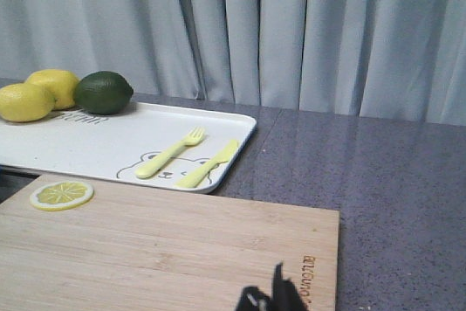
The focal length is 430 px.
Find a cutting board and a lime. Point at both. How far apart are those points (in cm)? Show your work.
Cutting board: pixel (113, 292), depth ≈ 32.7 cm
Lime: pixel (104, 92), depth ≈ 66.5 cm
Difference in the image plane ≈ 26.9 cm
Depth difference = 66.5 - 32.7 = 33.8 cm
Straight-line distance = √(difference in the image plane² + depth difference²) = √(26.9² + 33.8²) = 43.2 cm
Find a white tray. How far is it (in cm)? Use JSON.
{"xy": [78, 143], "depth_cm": 59.7}
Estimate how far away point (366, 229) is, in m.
0.447
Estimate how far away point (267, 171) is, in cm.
55.8
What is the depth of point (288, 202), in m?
0.489
